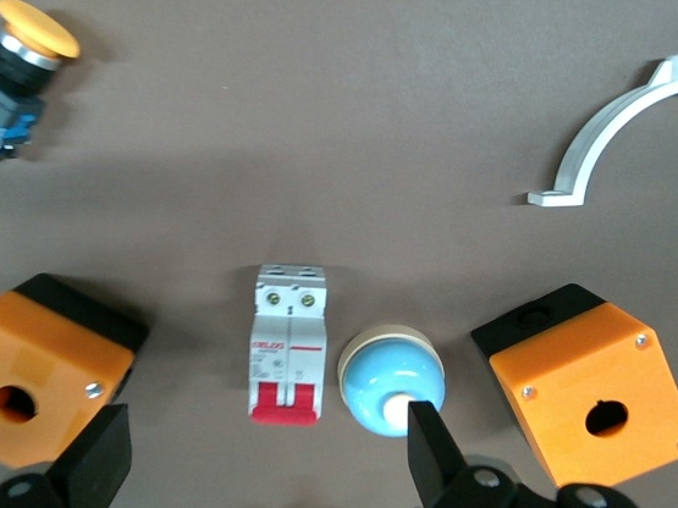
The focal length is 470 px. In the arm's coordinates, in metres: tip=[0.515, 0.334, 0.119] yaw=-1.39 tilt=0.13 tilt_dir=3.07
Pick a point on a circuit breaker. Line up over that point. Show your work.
Circuit breaker: at (287, 342)
Spot straight below the gripper: (279, 335)
Offset right in the image ≈ 0.004 m
Offset up in the image ≈ -0.003 m
Image right, in the arm's axes = (cos(yaw), sin(yaw)) = (cos(-1.39), sin(-1.39)) = (0.180, -0.984)
Image up, in the arm's axes = (-sin(yaw), cos(yaw)) = (0.984, 0.180)
Move = offset right × image right + offset up × image up = 0.004 × (0.180, -0.984) + (-0.003) × (0.984, 0.180) = (-0.002, -0.004) m
Goal = tip + move = (0.515, 0.334) + (-0.002, -0.004) = (0.513, 0.330) m
Distance to move = √((-0.002)² + (-0.004)²) = 0.004 m
Lined up before moving (within 0.02 m)? 0.004 < 0.02, so yes
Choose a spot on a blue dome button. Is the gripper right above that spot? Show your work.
Blue dome button: at (391, 381)
Spot straight below the gripper: (279, 335)
Offset right in the image ≈ 0.059 m
Offset up in the image ≈ -0.040 m
Image right, in the arm's axes = (cos(yaw), sin(yaw)) = (cos(-1.39), sin(-1.39)) = (0.180, -0.984)
Image up, in the arm's axes = (-sin(yaw), cos(yaw)) = (0.984, 0.180)
Move = offset right × image right + offset up × image up = 0.059 × (0.180, -0.984) + (-0.040) × (0.984, 0.180) = (-0.029, -0.065) m
Goal = tip + move = (0.515, 0.334) + (-0.029, -0.065) = (0.486, 0.269) m
Distance to move = √((-0.029)² + (-0.065)²) = 0.071 m
Lined up (within 0.02 m)? 0.071 ≥ 0.02, so no
